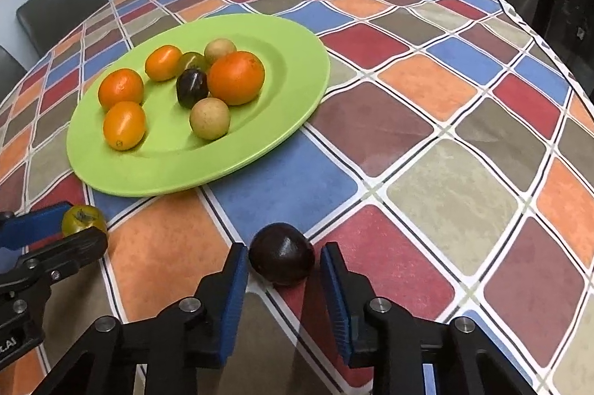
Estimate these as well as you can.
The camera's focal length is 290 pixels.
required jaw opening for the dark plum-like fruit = 0.029 m.
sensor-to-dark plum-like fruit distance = 0.116 m.
